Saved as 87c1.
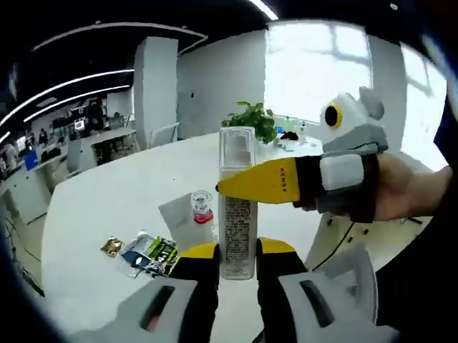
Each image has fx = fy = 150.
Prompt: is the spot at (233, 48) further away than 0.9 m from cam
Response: Yes

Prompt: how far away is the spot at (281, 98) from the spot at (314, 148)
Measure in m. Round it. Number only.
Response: 1.4

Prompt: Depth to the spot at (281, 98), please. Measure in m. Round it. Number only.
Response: 2.2

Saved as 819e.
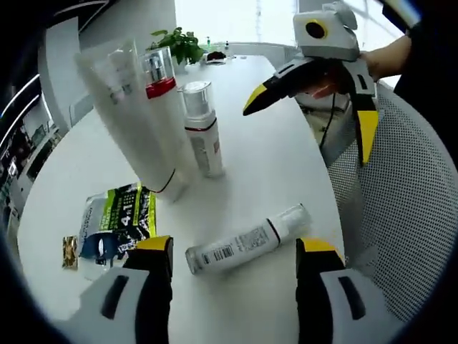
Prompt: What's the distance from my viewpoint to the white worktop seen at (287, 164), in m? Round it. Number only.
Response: 0.2

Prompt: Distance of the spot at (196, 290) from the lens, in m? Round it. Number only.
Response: 0.1

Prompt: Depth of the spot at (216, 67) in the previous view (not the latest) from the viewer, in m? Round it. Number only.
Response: 2.6

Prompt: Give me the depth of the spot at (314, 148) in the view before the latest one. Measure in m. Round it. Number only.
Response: 1.3

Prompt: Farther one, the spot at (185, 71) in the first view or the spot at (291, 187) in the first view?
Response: spot at (185, 71) in the first view

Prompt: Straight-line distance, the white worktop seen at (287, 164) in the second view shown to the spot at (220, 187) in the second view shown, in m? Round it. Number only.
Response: 0.1

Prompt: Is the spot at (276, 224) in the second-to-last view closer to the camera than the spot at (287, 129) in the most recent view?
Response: No

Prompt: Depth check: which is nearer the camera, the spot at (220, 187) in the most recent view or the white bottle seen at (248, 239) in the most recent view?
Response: white bottle seen at (248, 239) in the most recent view

